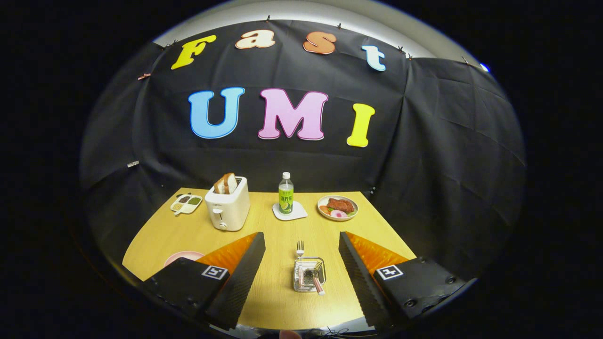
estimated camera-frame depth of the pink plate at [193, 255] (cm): 33
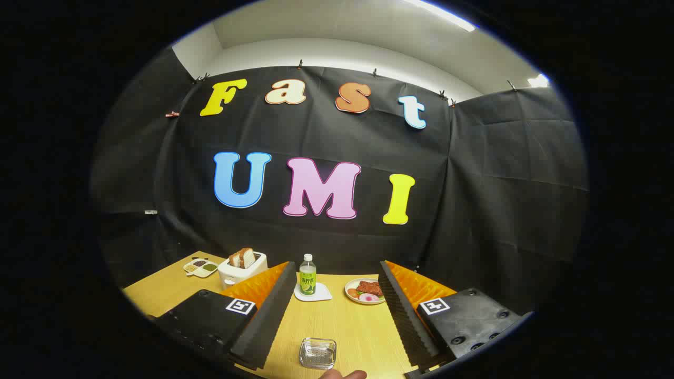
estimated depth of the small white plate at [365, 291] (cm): 61
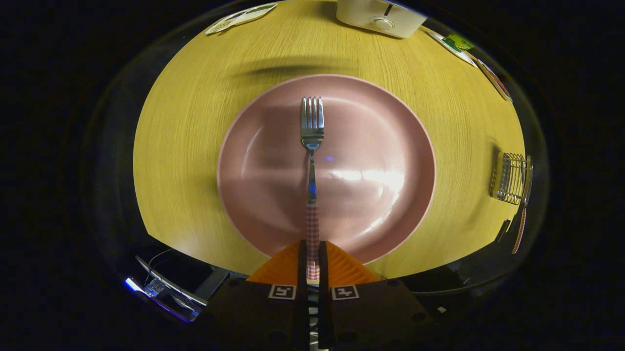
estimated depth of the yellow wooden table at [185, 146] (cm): 15
